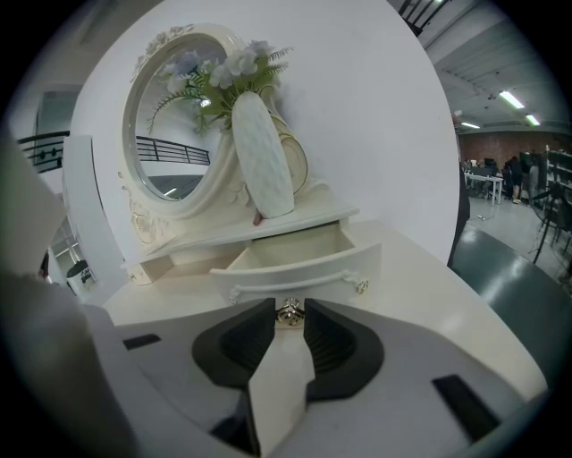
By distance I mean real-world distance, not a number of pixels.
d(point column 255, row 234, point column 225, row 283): 3.0 in.
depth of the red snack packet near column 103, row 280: Not visible.
